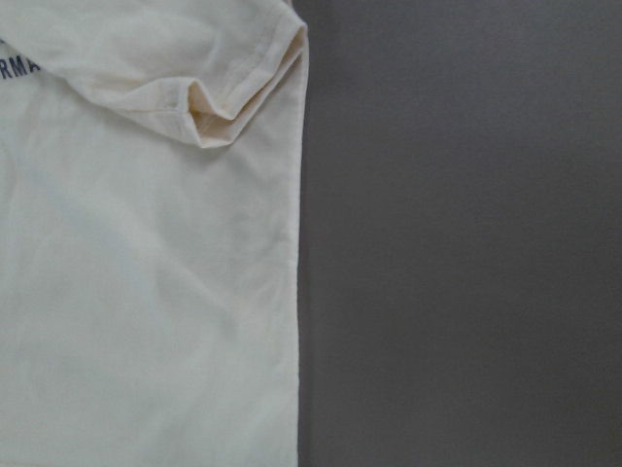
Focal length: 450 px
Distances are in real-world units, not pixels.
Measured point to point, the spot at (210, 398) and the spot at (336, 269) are 9 cm apart.
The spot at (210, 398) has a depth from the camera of 23 cm.
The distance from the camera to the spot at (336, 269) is 22 cm.
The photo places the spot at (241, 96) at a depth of 22 cm.
